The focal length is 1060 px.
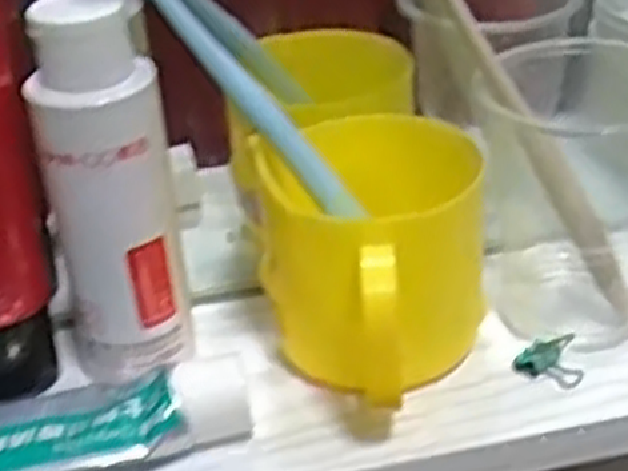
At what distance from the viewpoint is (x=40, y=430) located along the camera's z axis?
32.2 centimetres

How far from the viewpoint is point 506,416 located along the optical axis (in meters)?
0.335

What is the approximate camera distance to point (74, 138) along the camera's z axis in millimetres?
310

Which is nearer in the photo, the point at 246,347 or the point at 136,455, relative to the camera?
the point at 136,455

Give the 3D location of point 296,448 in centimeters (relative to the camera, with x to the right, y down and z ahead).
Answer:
(-0.5, 6.5, 32.5)

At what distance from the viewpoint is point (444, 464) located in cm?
32.3

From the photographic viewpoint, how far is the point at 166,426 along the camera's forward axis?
1.032 feet

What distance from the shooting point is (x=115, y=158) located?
306 millimetres

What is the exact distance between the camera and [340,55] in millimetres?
423

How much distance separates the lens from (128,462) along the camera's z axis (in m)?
0.313

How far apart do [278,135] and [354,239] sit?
1.70 inches

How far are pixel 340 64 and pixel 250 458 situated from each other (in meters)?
0.172

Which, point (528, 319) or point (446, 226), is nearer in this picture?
point (446, 226)

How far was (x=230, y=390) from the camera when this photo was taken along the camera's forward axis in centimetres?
32.3

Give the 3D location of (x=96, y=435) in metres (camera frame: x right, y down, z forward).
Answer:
(-0.064, 0.059, 0.315)

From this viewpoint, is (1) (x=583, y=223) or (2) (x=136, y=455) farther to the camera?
(1) (x=583, y=223)

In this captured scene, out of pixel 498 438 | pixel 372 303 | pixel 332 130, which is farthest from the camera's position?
pixel 332 130

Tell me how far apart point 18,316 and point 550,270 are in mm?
190

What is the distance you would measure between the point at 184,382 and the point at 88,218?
0.057m

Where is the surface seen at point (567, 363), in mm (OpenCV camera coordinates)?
(84, 42, 349)

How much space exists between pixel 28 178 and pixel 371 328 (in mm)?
115

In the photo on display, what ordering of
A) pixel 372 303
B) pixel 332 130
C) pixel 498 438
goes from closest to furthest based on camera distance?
pixel 372 303 → pixel 498 438 → pixel 332 130

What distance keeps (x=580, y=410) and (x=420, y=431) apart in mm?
53
